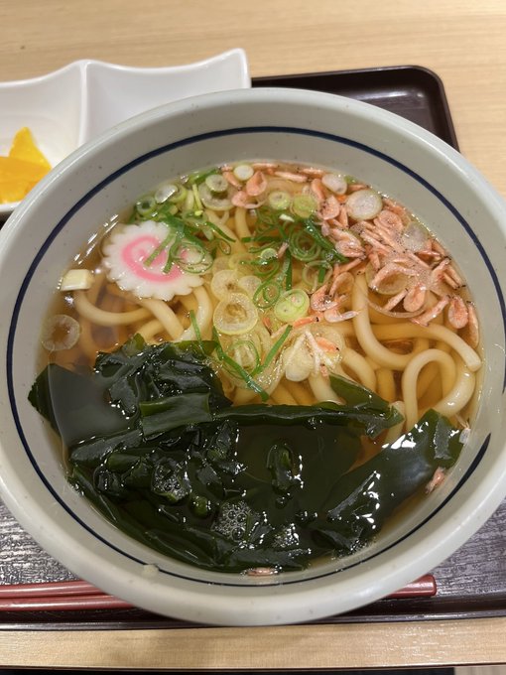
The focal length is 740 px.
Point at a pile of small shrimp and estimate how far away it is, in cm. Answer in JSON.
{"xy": [369, 249], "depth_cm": 29.0}
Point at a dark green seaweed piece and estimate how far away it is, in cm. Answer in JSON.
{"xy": [232, 459], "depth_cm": 24.3}
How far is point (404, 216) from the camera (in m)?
0.28
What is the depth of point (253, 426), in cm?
24.9
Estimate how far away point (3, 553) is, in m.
0.26
